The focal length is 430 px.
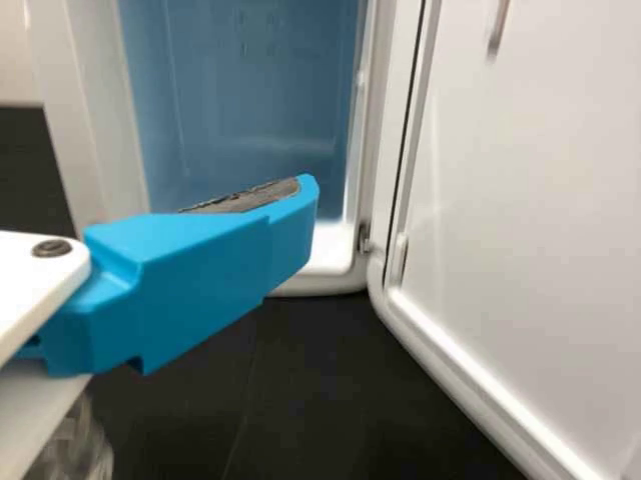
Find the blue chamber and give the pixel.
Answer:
(240, 99)

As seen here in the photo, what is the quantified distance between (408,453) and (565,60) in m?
0.23

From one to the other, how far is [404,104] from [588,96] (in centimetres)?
13.3

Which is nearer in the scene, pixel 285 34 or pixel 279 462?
pixel 279 462

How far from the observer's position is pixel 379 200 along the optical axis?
358mm

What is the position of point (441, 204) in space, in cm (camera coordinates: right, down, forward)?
(8.1, -2.3, 29.6)

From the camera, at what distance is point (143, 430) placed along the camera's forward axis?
275 millimetres

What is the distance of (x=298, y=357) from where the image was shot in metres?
0.34

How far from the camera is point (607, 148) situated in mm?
193

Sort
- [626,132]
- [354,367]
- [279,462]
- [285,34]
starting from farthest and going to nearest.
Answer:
[285,34]
[354,367]
[279,462]
[626,132]

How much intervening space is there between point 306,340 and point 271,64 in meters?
0.29

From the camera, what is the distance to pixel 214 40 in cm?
44.3

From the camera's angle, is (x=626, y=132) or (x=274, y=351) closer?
(x=626, y=132)

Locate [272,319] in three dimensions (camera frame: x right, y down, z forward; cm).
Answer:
(-4.2, 7.0, 38.0)

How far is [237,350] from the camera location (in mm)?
344

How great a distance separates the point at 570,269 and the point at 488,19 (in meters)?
0.14

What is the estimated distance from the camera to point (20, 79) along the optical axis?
1152 mm

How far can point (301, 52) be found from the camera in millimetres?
458
